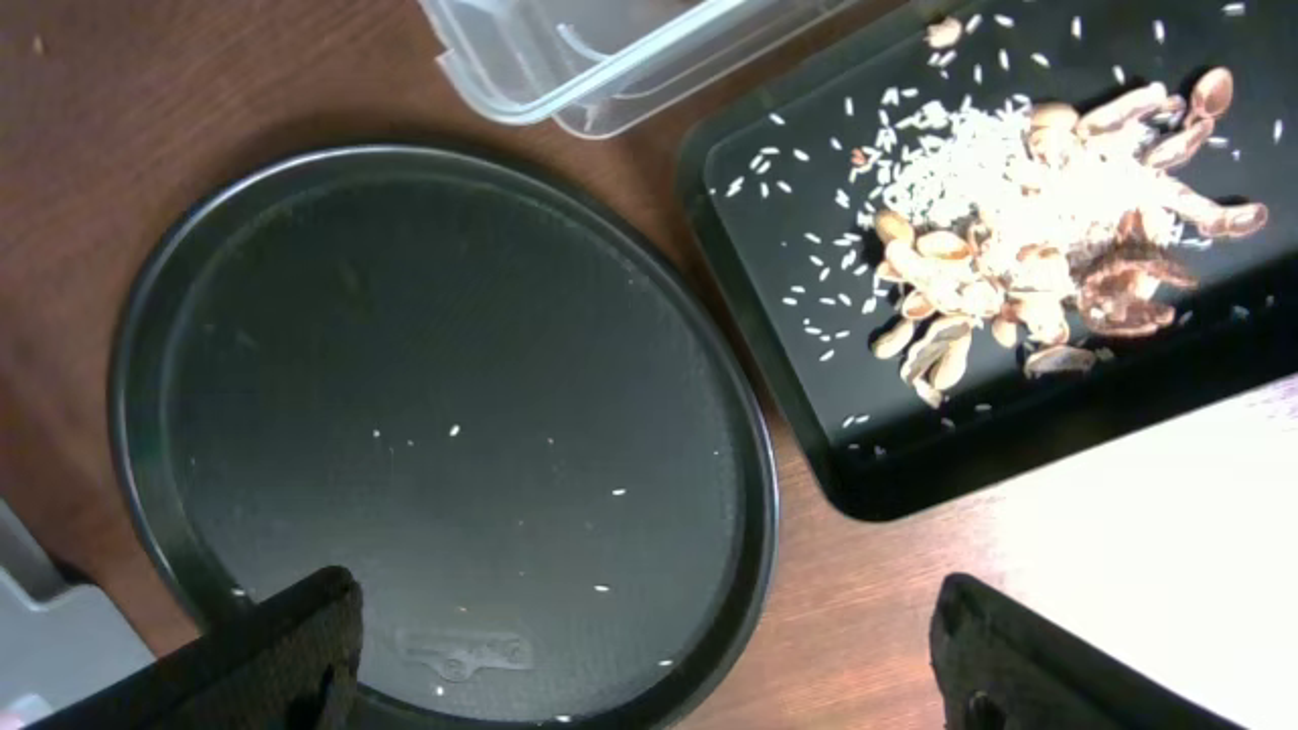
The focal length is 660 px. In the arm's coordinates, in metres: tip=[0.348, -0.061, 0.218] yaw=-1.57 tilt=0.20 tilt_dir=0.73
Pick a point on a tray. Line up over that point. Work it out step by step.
Tray: pixel (899, 459)
Going straight down, the gripper lands at: (709, 311)
Offset right in the image ≈ 0.092 m
Offset up in the image ≈ -0.069 m
Image right, in the arm's axes = (cos(yaw), sin(yaw)) = (cos(-1.57), sin(-1.57)) = (0.001, -1.000)
Image up, in the arm's axes = (-sin(yaw), cos(yaw)) = (1.000, 0.001)
Move = offset right * image right + offset up * image up = 0.092 * (0.001, -1.000) + (-0.069) * (1.000, 0.001) = (-0.069, -0.092) m
Goal = tip + move = (0.348, -0.061) + (-0.069, -0.092) = (0.279, -0.153) m
Distance to move = sqrt((-0.069)^2 + (-0.092)^2) = 0.115 m
Lined up to begin with (within 0.02 m)? 0.115 >= 0.02, so no
